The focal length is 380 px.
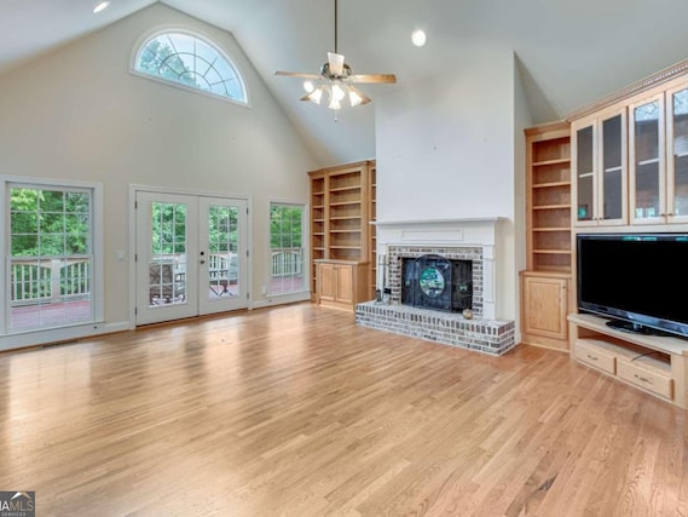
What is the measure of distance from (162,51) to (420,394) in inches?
245

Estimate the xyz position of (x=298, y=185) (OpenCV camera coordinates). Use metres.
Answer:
(-0.96, -1.51, 7.86)

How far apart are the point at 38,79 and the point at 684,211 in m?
7.03

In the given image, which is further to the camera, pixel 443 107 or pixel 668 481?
pixel 443 107

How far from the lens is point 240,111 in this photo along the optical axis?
22.3ft

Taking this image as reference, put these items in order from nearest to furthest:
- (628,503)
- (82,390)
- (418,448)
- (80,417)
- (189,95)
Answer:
1. (628,503)
2. (418,448)
3. (80,417)
4. (82,390)
5. (189,95)

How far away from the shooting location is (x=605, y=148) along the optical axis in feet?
12.5

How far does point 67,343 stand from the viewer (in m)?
4.87

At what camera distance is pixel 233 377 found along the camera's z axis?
3650mm

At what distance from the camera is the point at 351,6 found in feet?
15.9

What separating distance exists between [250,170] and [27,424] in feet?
17.0

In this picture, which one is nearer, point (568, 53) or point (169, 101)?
point (568, 53)

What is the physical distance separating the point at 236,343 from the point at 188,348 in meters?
0.58

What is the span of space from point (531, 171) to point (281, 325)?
4144mm

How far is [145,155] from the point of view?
569 centimetres

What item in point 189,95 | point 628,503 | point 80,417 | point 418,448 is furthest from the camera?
point 189,95

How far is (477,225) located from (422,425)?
2.93 metres

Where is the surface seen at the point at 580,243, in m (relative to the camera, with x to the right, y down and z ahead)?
(2.59, -0.16, 4.09)

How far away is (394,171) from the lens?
5808 millimetres

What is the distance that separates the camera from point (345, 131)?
682 cm

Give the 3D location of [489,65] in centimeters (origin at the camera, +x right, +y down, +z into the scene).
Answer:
(181, -239, 467)

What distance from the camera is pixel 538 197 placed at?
5.00m

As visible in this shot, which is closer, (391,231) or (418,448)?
(418,448)
